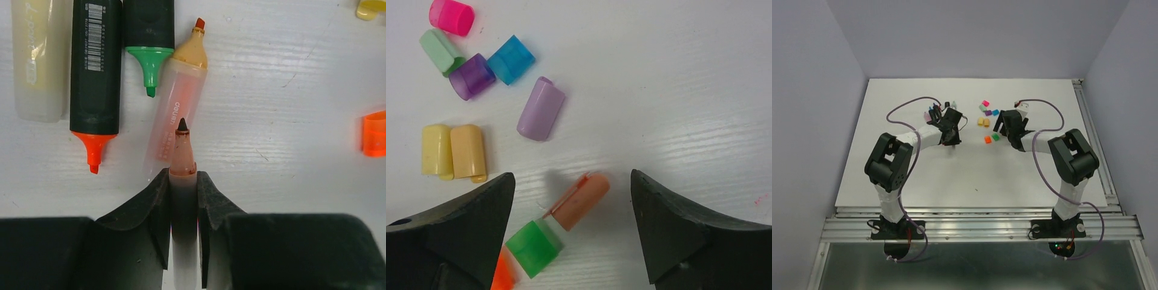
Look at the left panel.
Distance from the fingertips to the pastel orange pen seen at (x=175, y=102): 0.04 m.
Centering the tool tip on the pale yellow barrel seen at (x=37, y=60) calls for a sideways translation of 0.08 m left.
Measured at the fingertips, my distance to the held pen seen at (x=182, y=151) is 0.03 m.
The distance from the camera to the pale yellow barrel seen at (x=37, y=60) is 0.12 m.
